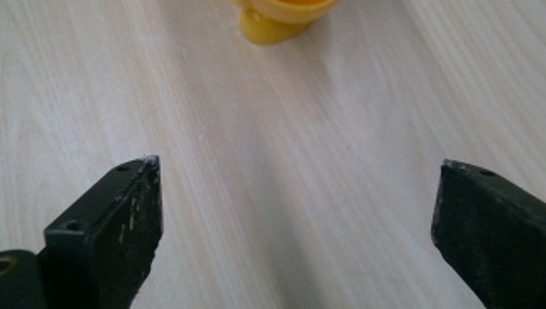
pixel (49, 58) depth - 0.199 meters.
pixel (127, 292) depth - 0.076 meters.
pixel (127, 81) depth - 0.198 meters.
pixel (120, 70) depth - 0.200 meters.
pixel (90, 9) depth - 0.209 meters.
